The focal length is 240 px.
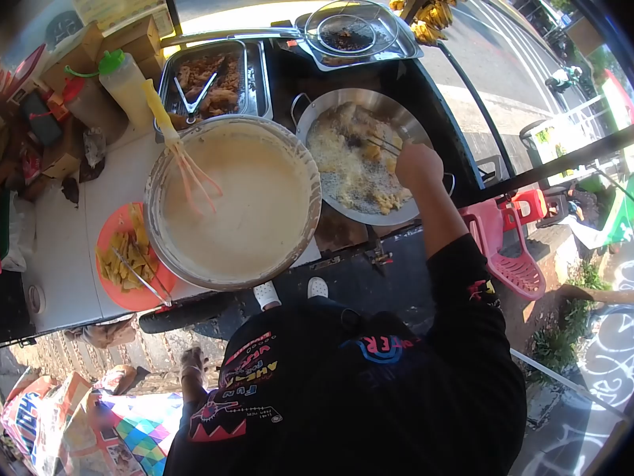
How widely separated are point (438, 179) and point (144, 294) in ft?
1.972

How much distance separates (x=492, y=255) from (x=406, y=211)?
4.079 feet

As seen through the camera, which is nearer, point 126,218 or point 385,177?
point 126,218

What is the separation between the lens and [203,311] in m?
1.037

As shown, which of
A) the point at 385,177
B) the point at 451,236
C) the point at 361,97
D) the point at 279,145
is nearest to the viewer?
the point at 451,236

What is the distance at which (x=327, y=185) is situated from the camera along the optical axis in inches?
25.25

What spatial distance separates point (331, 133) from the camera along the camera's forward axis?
0.653 m

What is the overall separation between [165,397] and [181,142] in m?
1.154

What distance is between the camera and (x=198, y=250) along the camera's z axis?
0.399m

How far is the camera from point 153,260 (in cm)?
40.5

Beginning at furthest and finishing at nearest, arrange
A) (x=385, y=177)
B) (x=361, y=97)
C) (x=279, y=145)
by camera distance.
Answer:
(x=385, y=177)
(x=361, y=97)
(x=279, y=145)

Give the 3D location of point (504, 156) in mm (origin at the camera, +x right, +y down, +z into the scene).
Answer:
(717, -306, 679)

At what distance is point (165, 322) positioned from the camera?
823 mm

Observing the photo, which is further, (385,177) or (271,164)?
(385,177)

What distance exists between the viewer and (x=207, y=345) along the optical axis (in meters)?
1.302

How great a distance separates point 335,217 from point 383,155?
0.874 feet

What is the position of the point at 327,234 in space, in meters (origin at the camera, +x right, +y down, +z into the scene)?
(0.036, -0.011, 0.825)

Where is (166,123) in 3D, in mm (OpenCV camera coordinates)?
(-244, -189, 310)

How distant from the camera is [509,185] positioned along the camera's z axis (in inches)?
19.84

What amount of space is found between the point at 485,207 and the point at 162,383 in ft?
8.024

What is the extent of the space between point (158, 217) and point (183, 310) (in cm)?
74.4

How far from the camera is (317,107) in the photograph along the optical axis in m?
0.612
